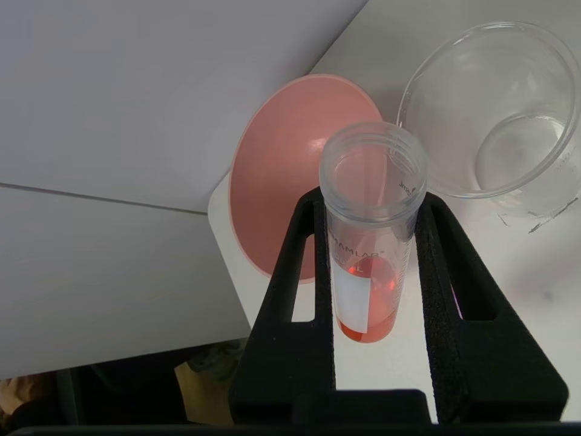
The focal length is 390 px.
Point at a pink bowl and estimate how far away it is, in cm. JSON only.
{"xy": [321, 103], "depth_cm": 30.3}
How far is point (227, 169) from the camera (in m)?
0.443
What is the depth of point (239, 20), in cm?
31.3
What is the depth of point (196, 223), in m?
0.490
